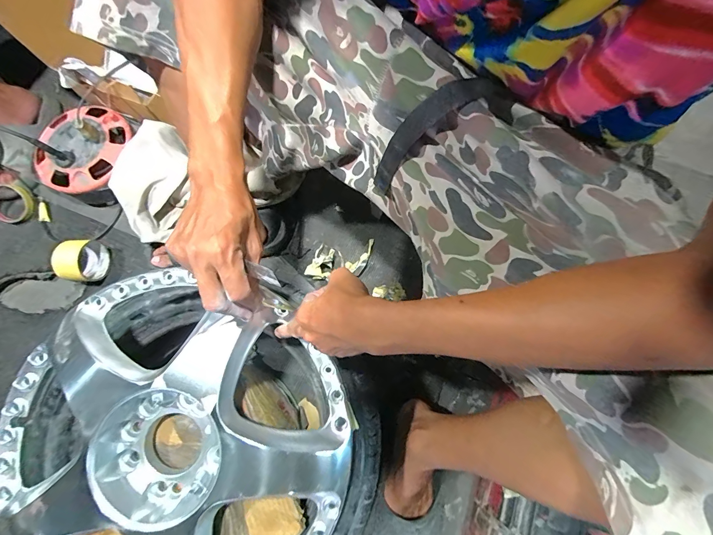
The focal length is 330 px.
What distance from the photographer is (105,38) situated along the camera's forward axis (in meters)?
0.373

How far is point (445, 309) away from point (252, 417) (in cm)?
32.5

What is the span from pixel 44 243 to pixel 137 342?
0.481 m

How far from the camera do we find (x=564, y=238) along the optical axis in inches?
10.25

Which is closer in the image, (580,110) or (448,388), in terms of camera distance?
(580,110)

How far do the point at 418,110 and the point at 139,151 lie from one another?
610 millimetres

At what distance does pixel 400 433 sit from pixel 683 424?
445 millimetres

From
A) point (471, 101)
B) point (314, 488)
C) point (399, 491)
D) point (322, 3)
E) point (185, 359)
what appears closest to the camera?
point (471, 101)

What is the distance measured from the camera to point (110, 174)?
67.7 cm

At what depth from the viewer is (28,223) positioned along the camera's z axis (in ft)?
2.497

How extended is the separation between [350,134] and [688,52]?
0.280 meters

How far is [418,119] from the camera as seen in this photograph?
29.0 centimetres

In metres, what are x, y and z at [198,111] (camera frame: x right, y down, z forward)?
(-0.149, -0.147, 0.314)

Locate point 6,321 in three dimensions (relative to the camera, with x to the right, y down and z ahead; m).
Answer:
(-0.747, 0.115, 0.708)

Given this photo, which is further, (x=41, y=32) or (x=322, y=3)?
(x=41, y=32)

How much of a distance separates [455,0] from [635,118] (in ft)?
0.471

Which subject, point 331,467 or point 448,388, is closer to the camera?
point 331,467

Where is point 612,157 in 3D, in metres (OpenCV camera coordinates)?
(0.215, -0.093, 0.280)

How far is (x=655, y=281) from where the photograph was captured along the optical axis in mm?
179

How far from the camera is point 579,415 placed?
0.256m

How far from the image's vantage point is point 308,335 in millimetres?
353

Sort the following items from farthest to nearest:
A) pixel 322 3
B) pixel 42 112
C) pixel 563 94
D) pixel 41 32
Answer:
pixel 42 112 > pixel 41 32 > pixel 322 3 > pixel 563 94

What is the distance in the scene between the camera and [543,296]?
21.2cm
